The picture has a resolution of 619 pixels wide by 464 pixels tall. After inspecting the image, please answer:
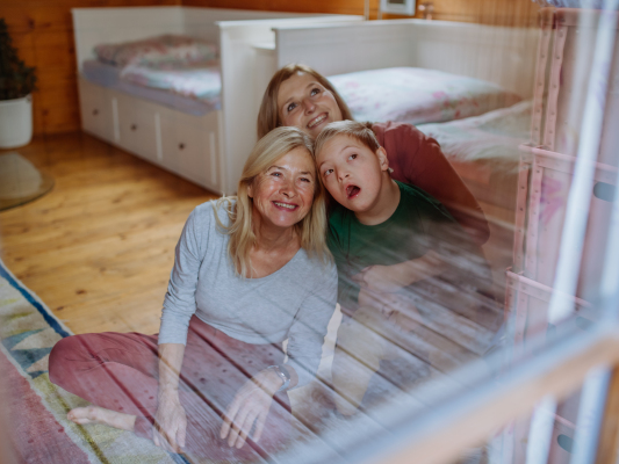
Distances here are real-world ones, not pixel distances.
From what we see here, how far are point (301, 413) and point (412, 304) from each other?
0.75ft

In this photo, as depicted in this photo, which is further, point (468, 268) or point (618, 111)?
point (468, 268)

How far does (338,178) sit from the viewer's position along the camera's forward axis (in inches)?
27.2

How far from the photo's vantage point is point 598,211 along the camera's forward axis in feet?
1.93

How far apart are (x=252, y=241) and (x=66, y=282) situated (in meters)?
0.76

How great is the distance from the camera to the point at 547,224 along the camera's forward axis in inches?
27.4

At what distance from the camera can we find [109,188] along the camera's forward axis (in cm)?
149

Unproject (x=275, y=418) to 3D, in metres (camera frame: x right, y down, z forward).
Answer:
(-0.04, 0.24, 0.70)

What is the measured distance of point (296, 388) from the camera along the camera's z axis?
0.74 m

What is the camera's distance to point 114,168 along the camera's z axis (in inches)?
54.1

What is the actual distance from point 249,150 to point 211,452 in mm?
391

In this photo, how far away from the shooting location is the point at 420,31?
0.87 metres

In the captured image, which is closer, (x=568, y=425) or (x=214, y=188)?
(x=568, y=425)

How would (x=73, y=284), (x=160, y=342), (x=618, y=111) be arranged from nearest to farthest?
(x=618, y=111)
(x=160, y=342)
(x=73, y=284)

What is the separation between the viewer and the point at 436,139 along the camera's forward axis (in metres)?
0.85

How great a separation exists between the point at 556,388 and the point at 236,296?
19.6 inches

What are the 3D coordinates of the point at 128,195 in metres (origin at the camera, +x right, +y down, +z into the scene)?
(-0.50, -0.10, 1.51)

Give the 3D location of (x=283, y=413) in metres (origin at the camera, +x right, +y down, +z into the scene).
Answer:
(-0.03, 0.23, 0.70)

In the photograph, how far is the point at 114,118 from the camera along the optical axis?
4.21 feet

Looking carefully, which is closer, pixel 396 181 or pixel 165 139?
pixel 396 181

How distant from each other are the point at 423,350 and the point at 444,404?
398 mm

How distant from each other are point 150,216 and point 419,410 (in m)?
1.22

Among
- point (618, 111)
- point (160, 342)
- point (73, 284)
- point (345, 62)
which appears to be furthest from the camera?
point (73, 284)
